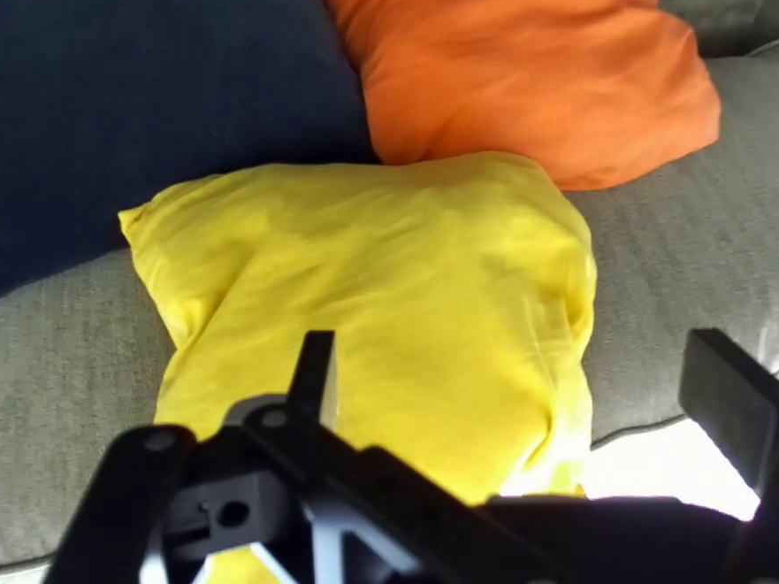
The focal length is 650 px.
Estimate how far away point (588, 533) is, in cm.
8.9
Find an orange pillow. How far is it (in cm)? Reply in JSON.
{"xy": [517, 49], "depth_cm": 61.7}
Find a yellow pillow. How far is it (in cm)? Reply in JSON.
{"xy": [423, 257], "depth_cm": 47.4}
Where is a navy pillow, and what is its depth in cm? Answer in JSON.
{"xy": [113, 72], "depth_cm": 53.2}
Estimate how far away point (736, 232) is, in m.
0.725
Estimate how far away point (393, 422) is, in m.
0.438
